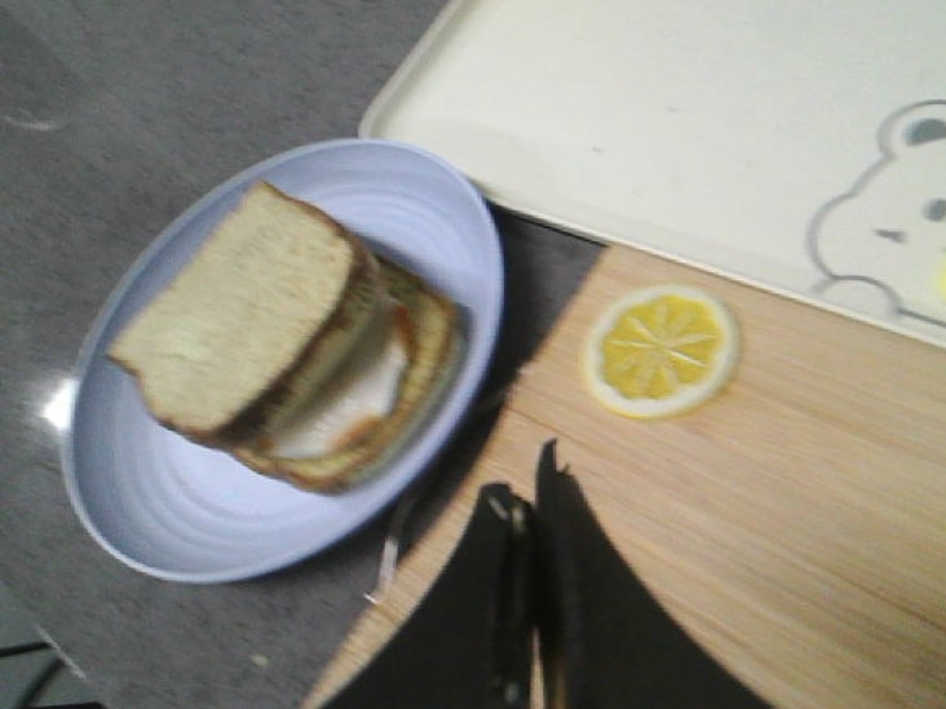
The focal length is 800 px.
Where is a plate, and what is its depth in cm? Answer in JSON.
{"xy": [186, 515], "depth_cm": 36.7}
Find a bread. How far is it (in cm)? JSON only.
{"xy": [281, 303], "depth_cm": 32.3}
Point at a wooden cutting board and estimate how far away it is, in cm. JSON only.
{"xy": [835, 524], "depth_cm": 26.0}
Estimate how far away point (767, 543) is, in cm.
26.5
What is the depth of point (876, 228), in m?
0.318
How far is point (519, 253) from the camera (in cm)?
37.6
